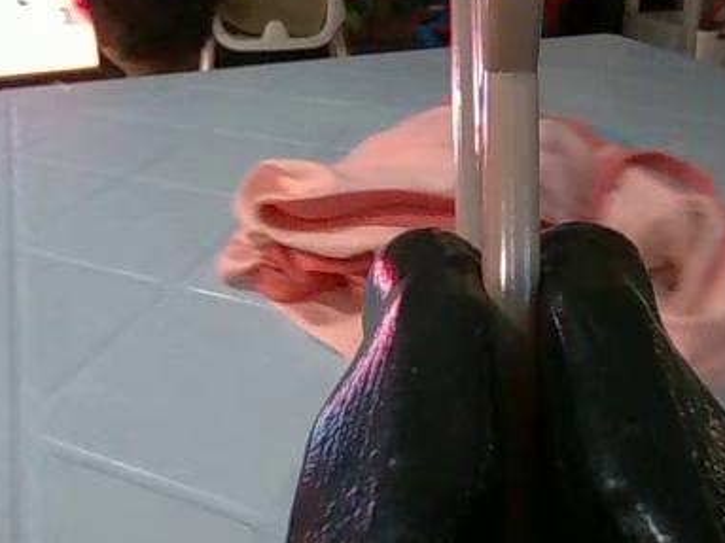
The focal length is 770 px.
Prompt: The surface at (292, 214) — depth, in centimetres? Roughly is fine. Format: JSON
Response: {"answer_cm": 36}

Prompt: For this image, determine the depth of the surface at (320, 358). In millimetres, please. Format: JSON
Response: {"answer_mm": 315}

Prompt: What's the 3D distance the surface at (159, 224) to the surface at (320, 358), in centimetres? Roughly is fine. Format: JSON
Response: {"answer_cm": 18}

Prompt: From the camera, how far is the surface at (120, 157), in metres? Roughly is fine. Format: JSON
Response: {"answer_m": 0.57}

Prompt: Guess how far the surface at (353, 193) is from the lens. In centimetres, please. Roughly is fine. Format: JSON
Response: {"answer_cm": 34}

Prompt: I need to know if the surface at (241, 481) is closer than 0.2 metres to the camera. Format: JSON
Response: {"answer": false}

